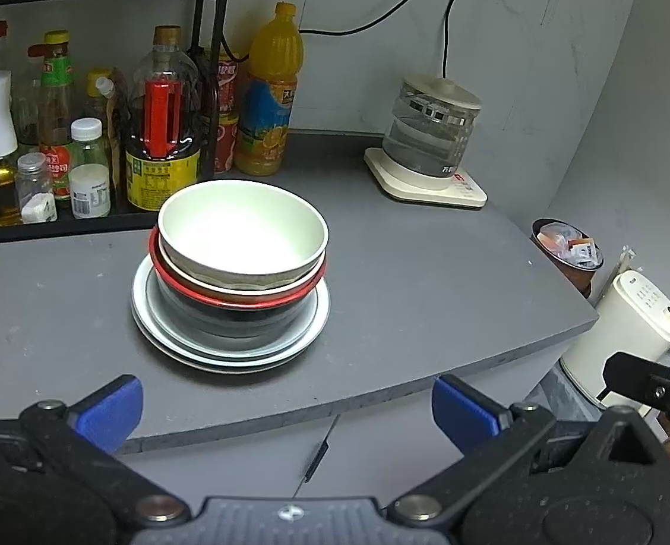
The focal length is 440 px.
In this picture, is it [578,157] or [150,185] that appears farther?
[578,157]

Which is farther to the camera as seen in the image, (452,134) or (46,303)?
(452,134)

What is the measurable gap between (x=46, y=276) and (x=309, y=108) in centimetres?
52.5

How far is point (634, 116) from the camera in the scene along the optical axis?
97.3cm

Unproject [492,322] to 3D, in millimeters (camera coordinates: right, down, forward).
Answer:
(220, 68, 586)

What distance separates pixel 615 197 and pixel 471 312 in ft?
2.732

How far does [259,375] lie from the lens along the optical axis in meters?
0.429

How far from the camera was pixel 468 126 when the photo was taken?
69.8 cm

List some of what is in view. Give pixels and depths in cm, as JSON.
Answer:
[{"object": "table", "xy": [413, 293], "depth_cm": 58.6}]

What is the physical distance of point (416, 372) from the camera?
0.486 m

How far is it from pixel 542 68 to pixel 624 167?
390 millimetres

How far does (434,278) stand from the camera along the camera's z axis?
2.041 ft

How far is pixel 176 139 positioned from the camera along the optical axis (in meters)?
0.497

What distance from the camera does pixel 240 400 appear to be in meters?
0.403

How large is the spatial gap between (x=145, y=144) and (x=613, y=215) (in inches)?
47.21

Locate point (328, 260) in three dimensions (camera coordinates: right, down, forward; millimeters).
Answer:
(-9, -16, 585)

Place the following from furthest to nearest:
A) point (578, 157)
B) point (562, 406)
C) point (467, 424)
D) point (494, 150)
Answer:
point (578, 157) > point (494, 150) > point (562, 406) > point (467, 424)

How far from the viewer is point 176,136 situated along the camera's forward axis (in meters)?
0.494
